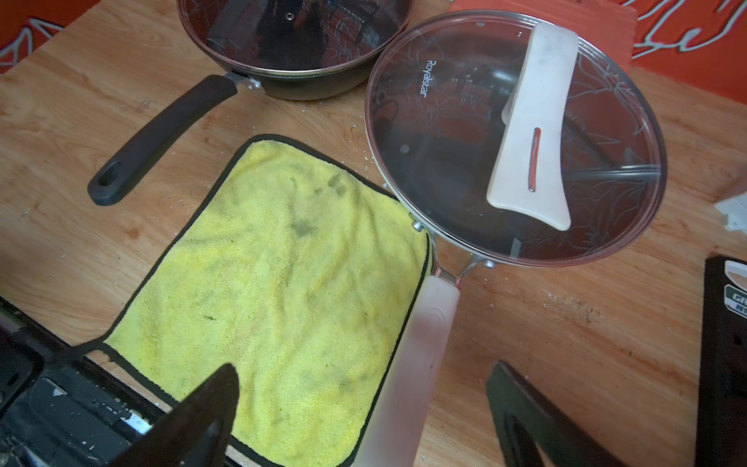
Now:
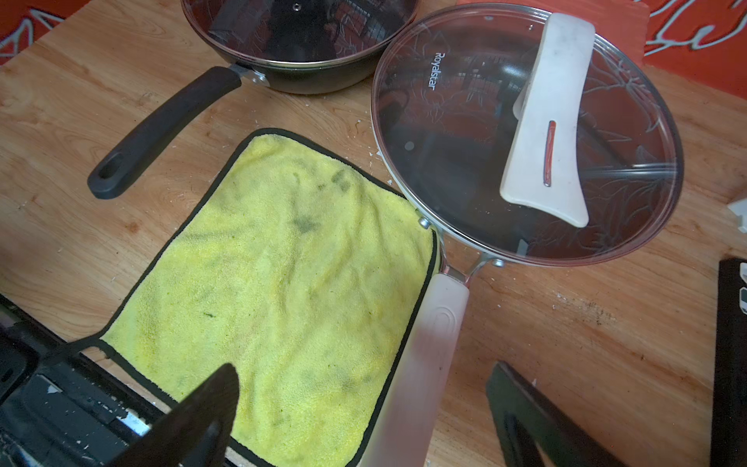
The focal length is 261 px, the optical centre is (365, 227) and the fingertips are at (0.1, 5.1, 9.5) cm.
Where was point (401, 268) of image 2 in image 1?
[396, 269]
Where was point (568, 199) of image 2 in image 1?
[552, 203]
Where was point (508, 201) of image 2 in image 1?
[494, 206]
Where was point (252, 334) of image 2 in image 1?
[252, 335]
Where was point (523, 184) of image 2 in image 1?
[509, 190]
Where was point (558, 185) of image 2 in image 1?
[542, 190]
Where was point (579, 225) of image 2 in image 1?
[562, 229]
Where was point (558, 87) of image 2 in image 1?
[543, 95]
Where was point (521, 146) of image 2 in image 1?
[507, 152]
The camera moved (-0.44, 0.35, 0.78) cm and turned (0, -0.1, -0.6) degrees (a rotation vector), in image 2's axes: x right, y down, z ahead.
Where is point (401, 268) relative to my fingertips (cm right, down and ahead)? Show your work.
Match in image 1: (396, 269)
Lens distortion: small
Without the rotation = (396, 269) rotated by (0, 0.1, 0.6) degrees = (396, 269)
Disparity in x = 396 - 401 = -5 px, too small to triangulate
Depth ≈ 30.2 cm
Right of the camera ≈ 4.1 cm
Down from the camera ≈ 4.4 cm
From the fingertips = (right, down, depth) - fingertips = (4.1, 4.4, 30.2) - (0.1, 5.1, 9.5) = (4.0, -0.7, 20.7) cm
Between the fingers? no
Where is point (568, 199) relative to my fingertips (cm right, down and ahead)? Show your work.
Match in image 1: (552, 203)
Lens distortion: small
Without the rotation = (552, 203) rotated by (0, 0.1, 0.6) degrees = (553, 205)
Disparity in x = 553 - 568 = -15 px
Pixels from centre = 553 - 365 = 188 px
Depth = (focal length * move right - pixels from centre * move ahead) / disparity = (261 * (-0.44) - 188 * 0.78) / (-15) = (-114.84 - 146.64) / (-15) = -261.48 / (-15) = 17.4 cm
Right of the camera = (x - centre x) * depth / focal length = (568 - 365) * 17.4 / 261 = 13.5 cm
Down from the camera = (y - centre y) * depth / focal length = (199 - 227) * 17.4 / 261 = -1.9 cm
From the fingertips = (right, down, depth) - fingertips = (13.5, -1.9, 17.4) - (0.1, 5.1, 9.5) = (13.4, -7.0, 7.9) cm
Between the fingers? no
